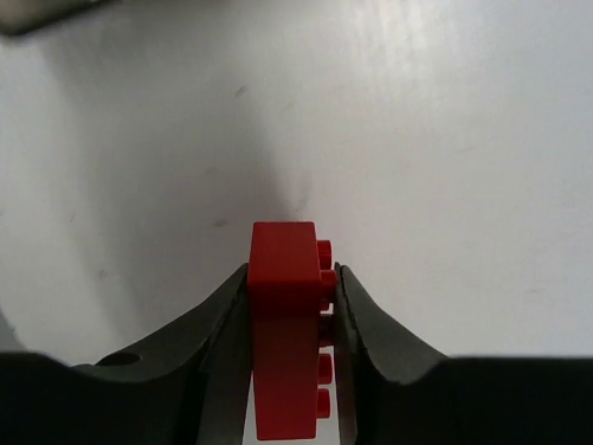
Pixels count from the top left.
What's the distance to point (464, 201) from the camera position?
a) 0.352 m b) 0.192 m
b)

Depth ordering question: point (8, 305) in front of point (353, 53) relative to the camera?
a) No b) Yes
a)

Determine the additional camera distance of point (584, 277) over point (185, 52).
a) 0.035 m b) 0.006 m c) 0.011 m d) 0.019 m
a)

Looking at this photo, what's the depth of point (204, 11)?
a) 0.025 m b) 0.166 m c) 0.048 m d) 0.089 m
b)

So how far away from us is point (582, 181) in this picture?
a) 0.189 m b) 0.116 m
a)

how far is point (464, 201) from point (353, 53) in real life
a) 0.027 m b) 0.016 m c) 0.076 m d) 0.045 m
c)

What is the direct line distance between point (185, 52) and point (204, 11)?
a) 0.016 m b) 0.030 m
a)

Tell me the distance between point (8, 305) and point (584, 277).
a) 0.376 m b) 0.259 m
b)

